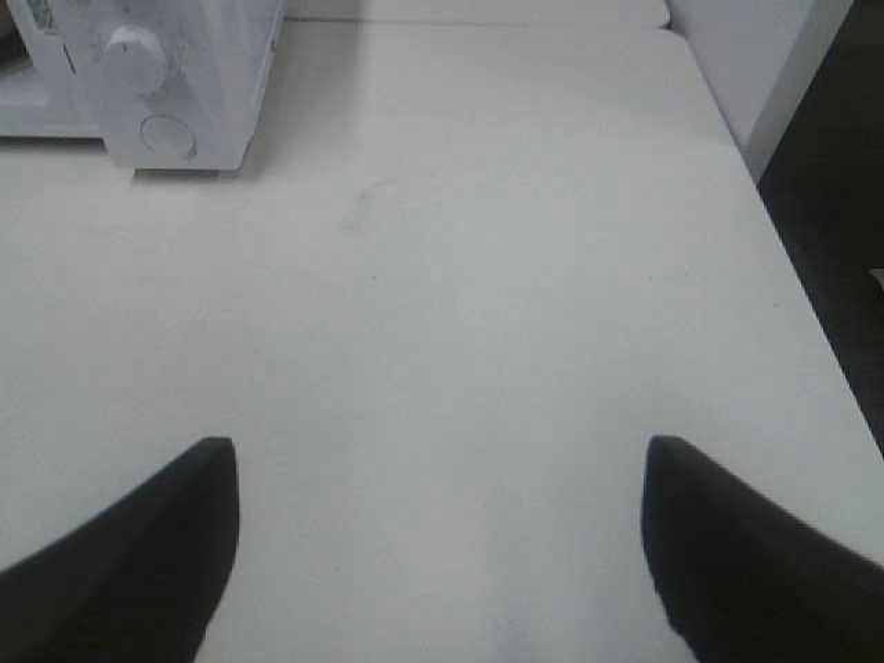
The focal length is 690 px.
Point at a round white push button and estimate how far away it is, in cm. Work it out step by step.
Pixel: (166, 134)
Endpoints: (141, 137), (194, 137)
Size in pixels = 194 - 141 = 53 px
Actual size ≈ 3.7 cm
Depth = focal length × actual size / size in pixels = 690 × 3.7 / 53 = 48.2 cm
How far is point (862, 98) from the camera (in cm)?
185.8
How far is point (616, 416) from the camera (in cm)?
41.3
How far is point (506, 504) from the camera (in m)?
0.376
